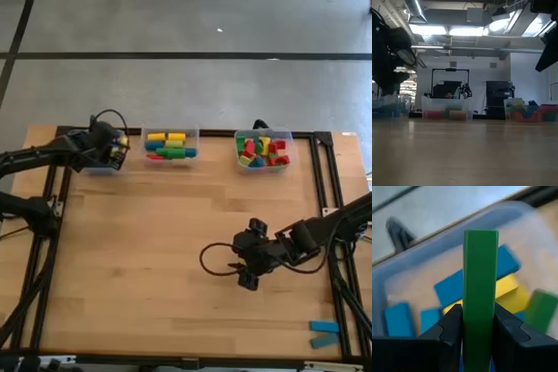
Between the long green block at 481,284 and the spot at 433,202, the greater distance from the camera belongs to the spot at 433,202.
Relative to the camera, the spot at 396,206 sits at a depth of 146 centimetres.
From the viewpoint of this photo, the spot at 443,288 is 18 centimetres away.
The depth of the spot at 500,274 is 17 centimetres.
